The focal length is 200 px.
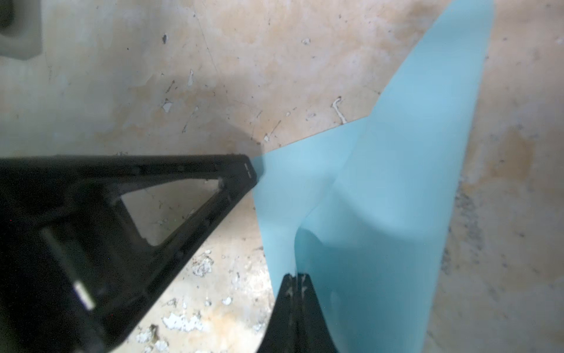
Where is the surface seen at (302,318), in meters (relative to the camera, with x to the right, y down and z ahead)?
(0.004, 0.047, 0.069)

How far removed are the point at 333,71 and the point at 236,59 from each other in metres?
0.06

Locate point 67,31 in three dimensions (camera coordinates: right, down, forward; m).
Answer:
(-0.204, -0.120, 0.180)

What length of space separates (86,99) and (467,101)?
0.26m

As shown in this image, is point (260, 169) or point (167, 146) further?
point (167, 146)

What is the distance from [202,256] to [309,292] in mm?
77

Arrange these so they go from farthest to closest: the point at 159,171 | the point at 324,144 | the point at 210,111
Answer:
1. the point at 210,111
2. the point at 324,144
3. the point at 159,171

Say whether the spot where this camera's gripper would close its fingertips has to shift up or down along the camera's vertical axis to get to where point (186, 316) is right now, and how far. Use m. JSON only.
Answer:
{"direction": "down", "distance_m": 0.033}

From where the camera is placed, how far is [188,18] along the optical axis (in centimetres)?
13.7

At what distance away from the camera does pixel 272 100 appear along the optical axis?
0.11 meters

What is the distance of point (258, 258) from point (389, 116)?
0.10 metres

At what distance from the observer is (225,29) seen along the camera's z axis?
0.13 meters

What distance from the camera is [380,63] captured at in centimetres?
9.8

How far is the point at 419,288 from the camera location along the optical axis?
0.09 meters

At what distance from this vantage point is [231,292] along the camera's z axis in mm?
114

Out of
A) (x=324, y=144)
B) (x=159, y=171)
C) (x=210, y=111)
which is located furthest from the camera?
(x=210, y=111)

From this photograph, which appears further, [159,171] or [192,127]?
[192,127]

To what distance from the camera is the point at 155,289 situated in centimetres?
6.8

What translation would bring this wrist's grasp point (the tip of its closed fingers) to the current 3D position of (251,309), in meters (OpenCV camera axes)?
(-0.022, 0.021, 0.015)

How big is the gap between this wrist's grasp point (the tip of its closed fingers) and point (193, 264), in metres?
0.07

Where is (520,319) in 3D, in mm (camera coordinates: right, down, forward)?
(92, 55, 79)

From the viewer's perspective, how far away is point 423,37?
93mm

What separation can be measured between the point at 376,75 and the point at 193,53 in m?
0.12

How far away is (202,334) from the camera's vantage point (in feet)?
0.39

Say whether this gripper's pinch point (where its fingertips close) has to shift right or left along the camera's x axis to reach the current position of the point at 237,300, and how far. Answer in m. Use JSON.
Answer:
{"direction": "left", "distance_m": 0.031}

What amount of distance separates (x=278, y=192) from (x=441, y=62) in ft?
0.32
